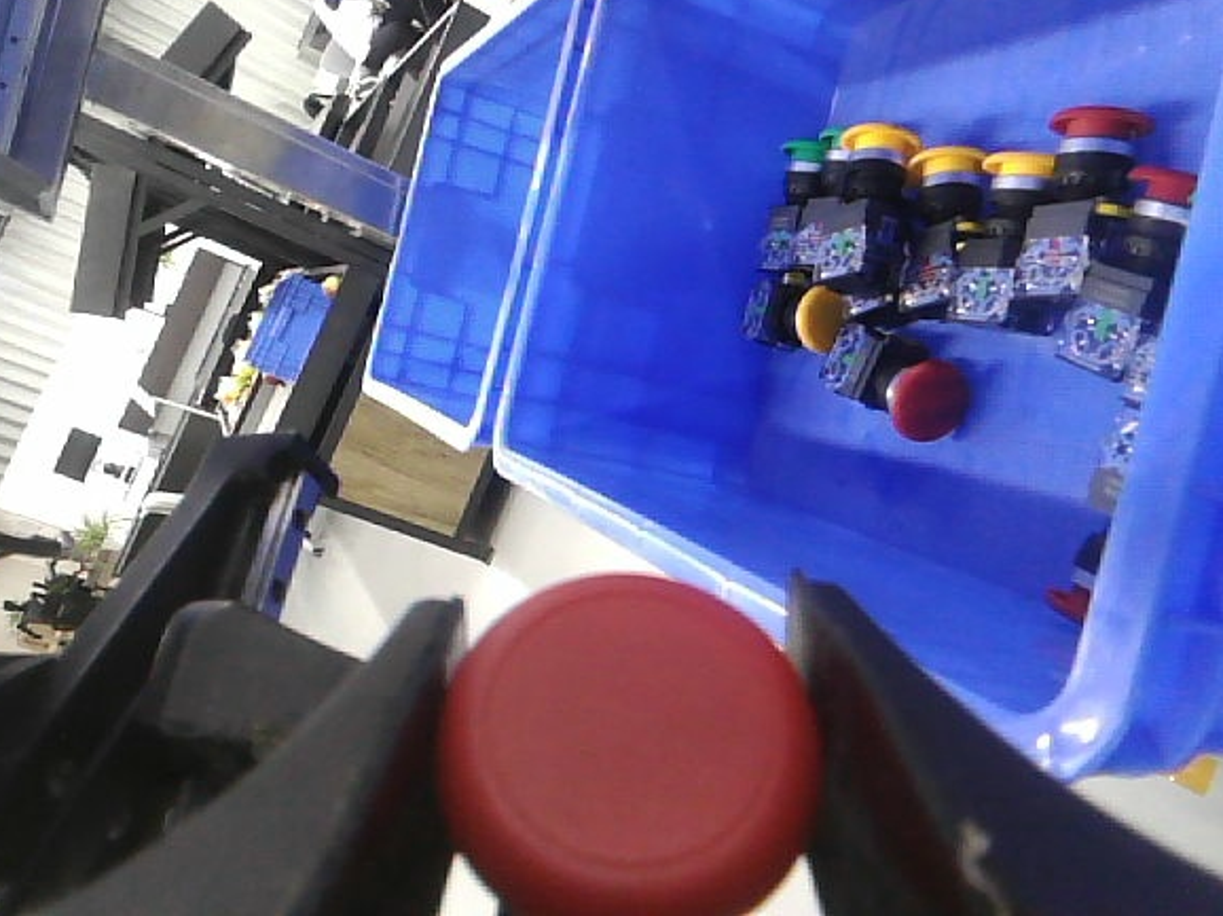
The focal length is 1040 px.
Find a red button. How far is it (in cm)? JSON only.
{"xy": [629, 745], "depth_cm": 9.1}
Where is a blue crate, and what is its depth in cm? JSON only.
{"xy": [502, 96], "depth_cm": 97.0}
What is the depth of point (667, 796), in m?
0.088
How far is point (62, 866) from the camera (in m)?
0.145
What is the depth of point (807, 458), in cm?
57.9
